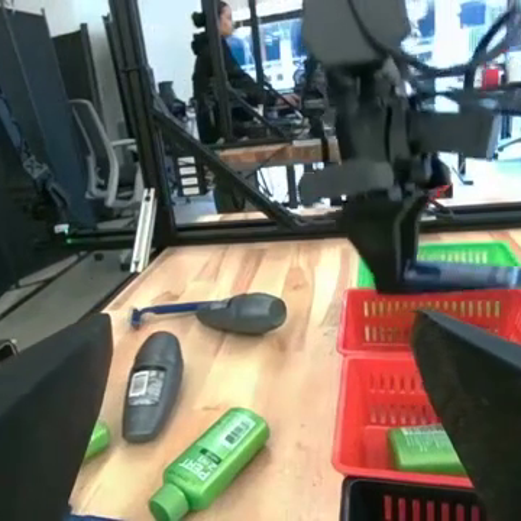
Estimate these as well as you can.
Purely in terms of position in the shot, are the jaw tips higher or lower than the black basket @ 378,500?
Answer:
The jaw tips are higher in the shot.
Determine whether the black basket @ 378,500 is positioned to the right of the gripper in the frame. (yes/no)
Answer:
Yes.
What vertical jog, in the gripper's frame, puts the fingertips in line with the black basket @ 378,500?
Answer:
Move the gripper 14.7cm down.
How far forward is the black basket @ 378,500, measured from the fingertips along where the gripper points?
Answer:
8.8cm more.
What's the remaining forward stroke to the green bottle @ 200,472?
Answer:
Still 14.2cm.
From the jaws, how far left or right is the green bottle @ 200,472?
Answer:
Looks like 2.9cm left.
